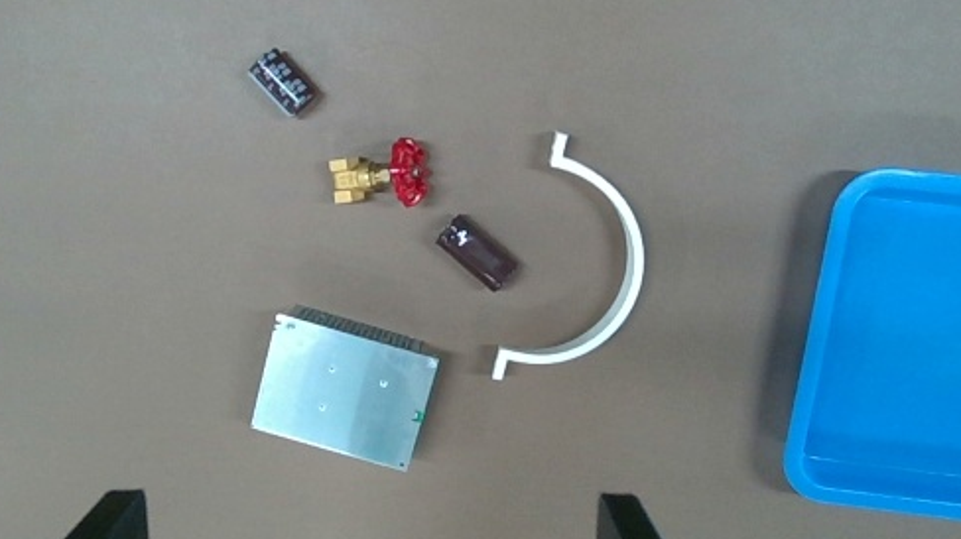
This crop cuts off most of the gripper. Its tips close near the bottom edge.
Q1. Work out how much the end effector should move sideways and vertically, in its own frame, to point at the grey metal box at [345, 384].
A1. Left by 1.9 inches / down by 3.3 inches

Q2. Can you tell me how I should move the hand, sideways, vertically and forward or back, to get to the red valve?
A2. Right by 0.1 inches / up by 3.2 inches / forward by 16.0 inches

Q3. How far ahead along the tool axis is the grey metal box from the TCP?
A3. ~16.7 inches

